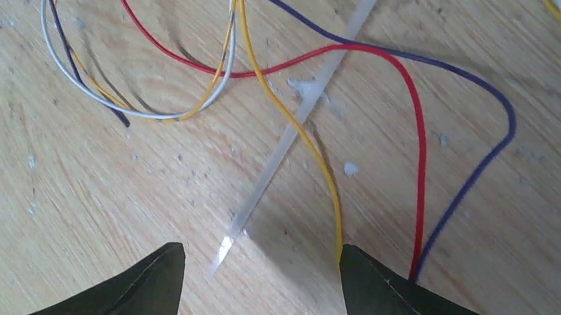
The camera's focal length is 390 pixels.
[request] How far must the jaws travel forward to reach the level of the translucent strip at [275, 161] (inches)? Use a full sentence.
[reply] In the gripper's forward direction, the gap from the tips to the translucent strip at [275, 161] measures 1.5in.
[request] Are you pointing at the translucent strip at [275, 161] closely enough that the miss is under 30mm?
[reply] Yes
